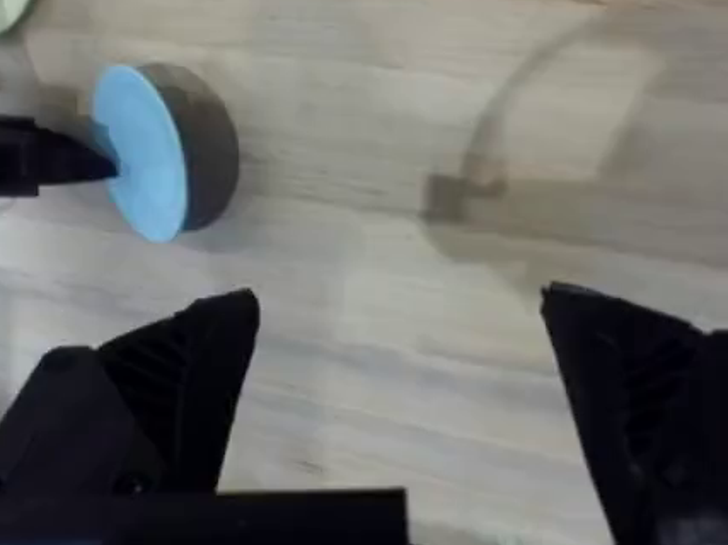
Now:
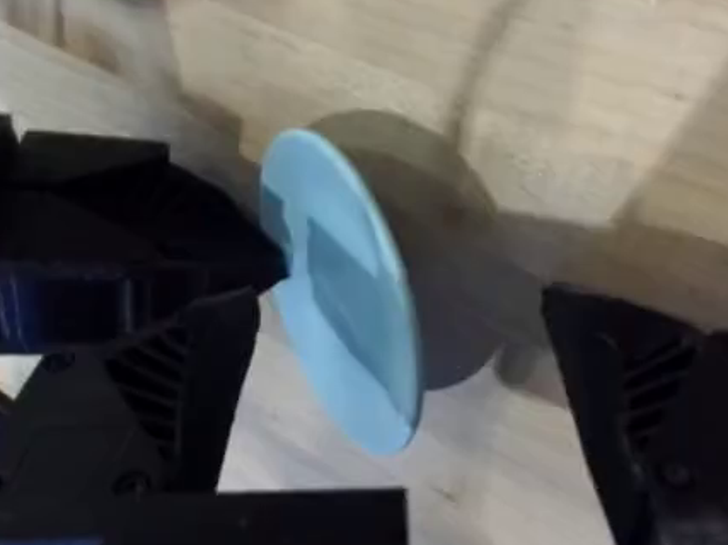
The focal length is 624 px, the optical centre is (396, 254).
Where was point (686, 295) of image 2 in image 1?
[306, 108]
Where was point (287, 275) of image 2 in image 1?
[117, 173]
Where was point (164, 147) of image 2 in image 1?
[31, 118]
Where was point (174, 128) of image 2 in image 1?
[37, 109]
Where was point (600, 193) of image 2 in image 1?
[258, 71]
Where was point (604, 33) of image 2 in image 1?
out of view
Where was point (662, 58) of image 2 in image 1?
[262, 4]
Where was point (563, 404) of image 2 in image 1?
[277, 194]
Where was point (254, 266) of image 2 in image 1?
[95, 158]
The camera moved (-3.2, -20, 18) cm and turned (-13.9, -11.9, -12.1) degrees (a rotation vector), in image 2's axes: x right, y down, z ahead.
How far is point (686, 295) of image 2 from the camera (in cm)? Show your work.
Same point in image 1: (306, 108)
Lens distortion: small
With the camera's turn undone = (306, 108) rotated by (13.9, 11.9, 12.1) degrees = (486, -67)
Parallax in y = -67 - 295 = -362 px
Pixels from centre = -67 - 254 = -321 px
Depth = (focal length · move down - pixels from centre · move ahead) / parallax = (624 · (-20) - (-321) · 18) / (-362) = (-12480 - (-5778)) / (-362) = -6702 / (-362) = 18.5 cm
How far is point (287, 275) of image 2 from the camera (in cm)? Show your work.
Same point in image 1: (117, 173)
Lens distortion: small
With the camera's turn undone = (117, 173) rotated by (13.9, 11.9, 12.1) degrees = (286, -23)
Parallax in y = -23 - 275 = -298 px
Pixels from centre = -23 - 254 = -277 px
Depth = (focal length · move down - pixels from centre · move ahead) / parallax = (624 · (-20) - (-277) · 18) / (-298) = (-12480 - (-4986)) / (-298) = -7494 / (-298) = 25.1 cm
